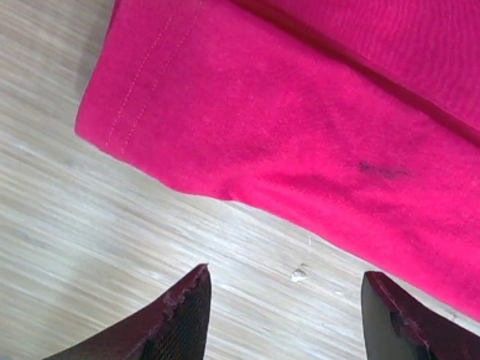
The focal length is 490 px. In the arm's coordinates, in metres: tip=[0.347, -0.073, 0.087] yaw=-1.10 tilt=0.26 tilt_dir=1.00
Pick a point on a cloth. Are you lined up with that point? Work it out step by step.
Cloth: pixel (457, 99)
Going straight down, the gripper lands at: (311, 170)
Offset right in the picture ≈ 0.053 m
Offset up in the picture ≈ 0.032 m
Picture right, in the arm's axes = (cos(yaw), sin(yaw)) = (cos(-1.10), sin(-1.10)) = (0.454, -0.891)
Picture up, in the arm's axes = (-sin(yaw), cos(yaw)) = (0.891, 0.454)
Move = offset right × picture right + offset up × picture up = 0.053 × (0.454, -0.891) + 0.032 × (0.891, 0.454) = (0.053, -0.033) m
Target = tip + move = (0.347, -0.073) + (0.053, -0.033) = (0.400, -0.106) m
Length of the move = √(0.053² + (-0.033)²) = 0.062 m
Lined up (within 0.02 m)? 0.062 ≥ 0.02, so no
